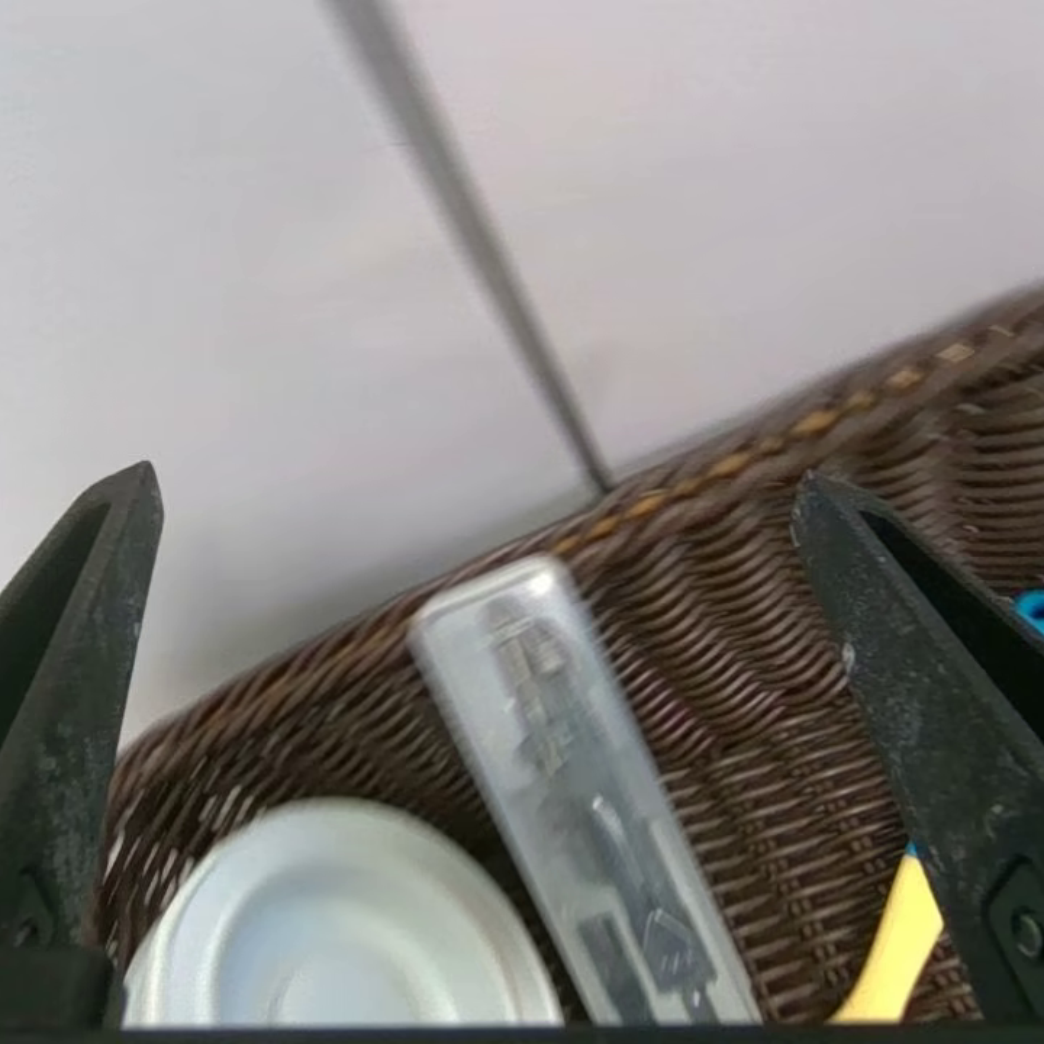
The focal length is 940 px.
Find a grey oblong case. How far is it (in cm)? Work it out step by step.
Position in the image: (582, 796)
Edge pixels: (508, 849), (659, 778)
Size in pixels = sqrt((659 - 508)**2 + (849 - 778)**2) = 167 px
True size ~ 3.8 cm
Depth = focal length * true size / size in pixels = 940 * 3.8 / 167 = 21.4 cm
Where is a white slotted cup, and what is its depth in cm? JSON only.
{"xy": [332, 930], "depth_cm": 23.9}
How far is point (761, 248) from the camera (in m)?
0.178
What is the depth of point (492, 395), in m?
0.200
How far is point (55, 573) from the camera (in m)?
0.102
